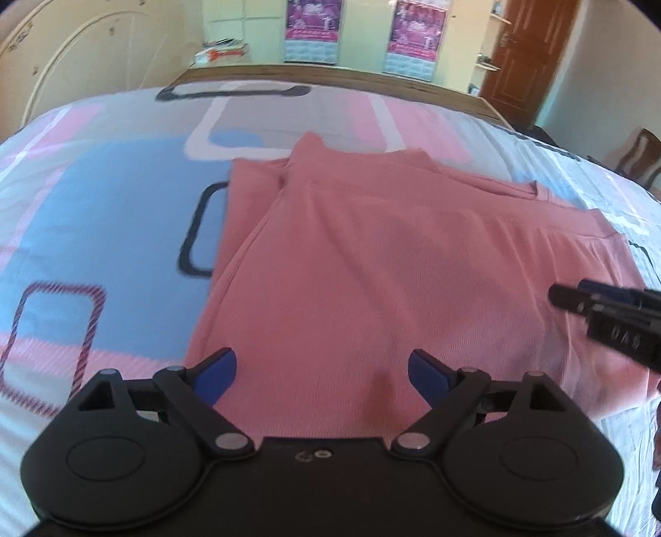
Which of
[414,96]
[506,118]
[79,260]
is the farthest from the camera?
[506,118]

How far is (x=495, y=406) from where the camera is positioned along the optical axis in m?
0.085

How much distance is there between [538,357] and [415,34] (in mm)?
2386

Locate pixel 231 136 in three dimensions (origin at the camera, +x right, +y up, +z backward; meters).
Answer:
(-0.103, 0.162, -0.310)

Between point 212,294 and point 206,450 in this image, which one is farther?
point 212,294

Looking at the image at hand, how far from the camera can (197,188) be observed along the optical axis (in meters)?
0.256

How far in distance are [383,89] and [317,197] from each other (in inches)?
59.66

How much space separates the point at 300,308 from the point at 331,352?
34mm

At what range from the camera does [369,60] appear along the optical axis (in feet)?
5.982

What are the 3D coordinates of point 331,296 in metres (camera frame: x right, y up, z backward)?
(0.006, -0.012, -0.200)

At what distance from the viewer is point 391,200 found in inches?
10.12

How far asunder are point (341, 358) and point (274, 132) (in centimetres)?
26.4

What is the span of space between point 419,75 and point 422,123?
83.65 inches

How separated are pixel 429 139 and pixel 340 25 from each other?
2034mm

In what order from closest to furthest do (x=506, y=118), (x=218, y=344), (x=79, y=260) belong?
1. (x=218, y=344)
2. (x=79, y=260)
3. (x=506, y=118)

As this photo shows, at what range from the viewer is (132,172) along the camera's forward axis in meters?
0.265

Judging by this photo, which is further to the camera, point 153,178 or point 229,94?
point 229,94

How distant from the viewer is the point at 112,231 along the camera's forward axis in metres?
0.220

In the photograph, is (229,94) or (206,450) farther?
(229,94)

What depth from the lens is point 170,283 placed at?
0.655ft

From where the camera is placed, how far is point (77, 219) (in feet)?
0.731

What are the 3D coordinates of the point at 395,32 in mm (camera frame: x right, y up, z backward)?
(529, 1771, -1621)

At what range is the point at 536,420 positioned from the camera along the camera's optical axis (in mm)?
57
